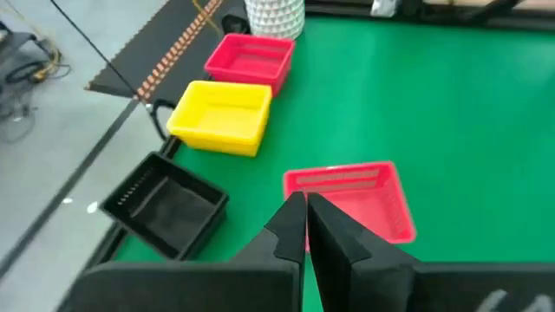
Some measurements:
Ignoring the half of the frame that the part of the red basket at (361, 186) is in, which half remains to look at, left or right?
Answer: left
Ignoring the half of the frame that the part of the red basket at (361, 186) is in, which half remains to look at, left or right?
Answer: left
